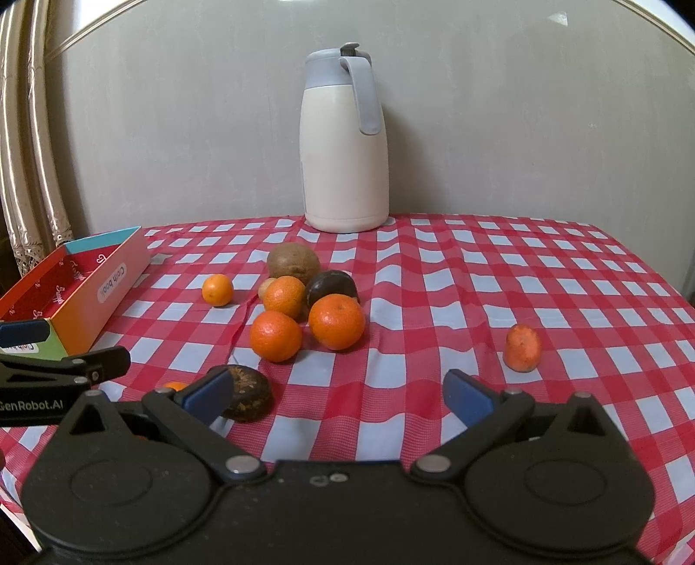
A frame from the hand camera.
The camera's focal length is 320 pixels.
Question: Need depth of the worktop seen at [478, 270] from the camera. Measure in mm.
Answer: 334 millimetres.

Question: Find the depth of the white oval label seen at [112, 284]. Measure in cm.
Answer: 30.0 centimetres.

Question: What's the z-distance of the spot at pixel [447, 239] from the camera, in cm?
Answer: 40.6 centimetres.

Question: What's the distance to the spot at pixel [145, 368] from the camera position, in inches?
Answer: 8.9 inches.

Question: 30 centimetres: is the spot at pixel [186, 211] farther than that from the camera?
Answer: Yes.

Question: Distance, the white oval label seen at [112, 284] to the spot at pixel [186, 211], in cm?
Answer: 34.0 centimetres.

